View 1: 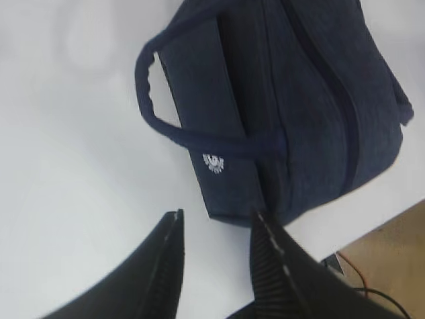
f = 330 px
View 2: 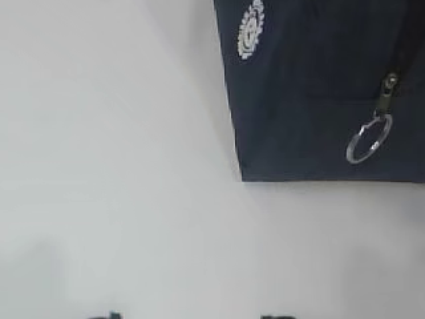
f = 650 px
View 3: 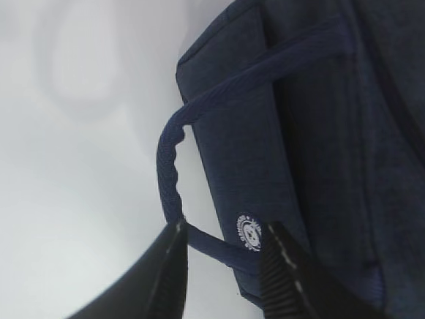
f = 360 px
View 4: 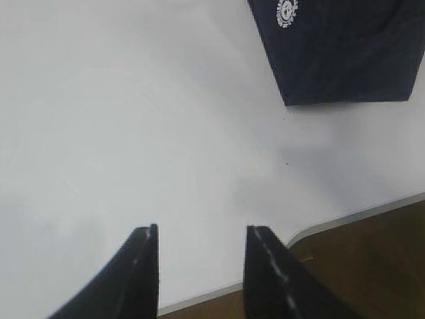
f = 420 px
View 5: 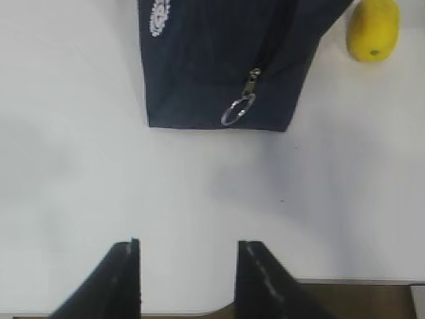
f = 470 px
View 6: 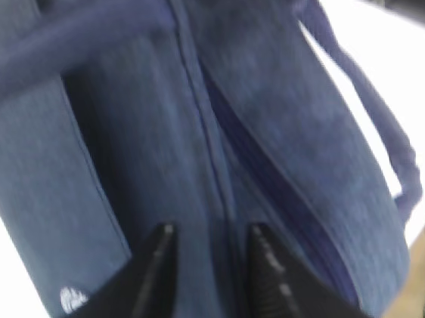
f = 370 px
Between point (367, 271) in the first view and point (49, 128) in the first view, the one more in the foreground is point (49, 128) in the first view.
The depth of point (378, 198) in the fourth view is 38.6 cm.
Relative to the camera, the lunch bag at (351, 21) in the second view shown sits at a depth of 33.9 cm.
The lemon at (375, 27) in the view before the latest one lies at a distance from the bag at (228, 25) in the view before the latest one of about 21.1 cm.
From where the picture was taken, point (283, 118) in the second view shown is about 38.8 cm away.
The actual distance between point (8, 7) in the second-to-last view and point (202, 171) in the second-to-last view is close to 26.0 cm.
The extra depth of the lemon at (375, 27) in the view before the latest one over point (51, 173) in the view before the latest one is 6.5 cm.
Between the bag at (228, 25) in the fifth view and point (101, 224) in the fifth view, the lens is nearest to the bag at (228, 25) in the fifth view.
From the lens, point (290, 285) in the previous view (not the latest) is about 9.6 cm away.
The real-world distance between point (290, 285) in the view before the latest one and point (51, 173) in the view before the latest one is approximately 34.1 cm.
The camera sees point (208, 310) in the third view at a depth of 35.9 cm.
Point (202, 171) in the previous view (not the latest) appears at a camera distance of 42.0 cm.
